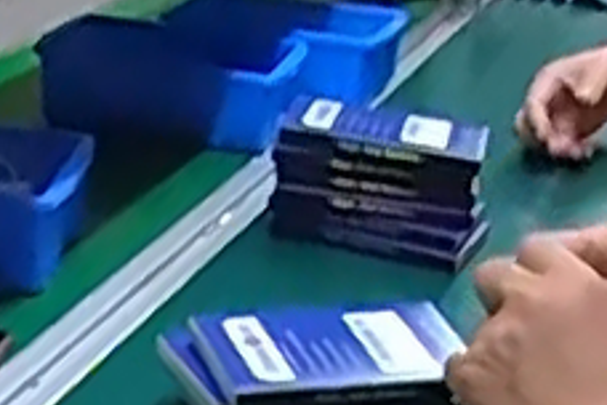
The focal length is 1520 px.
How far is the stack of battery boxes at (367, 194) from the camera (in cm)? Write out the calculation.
Endpoints: (272, 159), (482, 201)
True span: about 14.4 cm
Span in pixels = sqrt((482 - 272)^2 + (201 - 159)^2) = 214 px
Distance = focal length * true span / span in pixels = 1520 * 14.4 / 214 = 102.3 cm
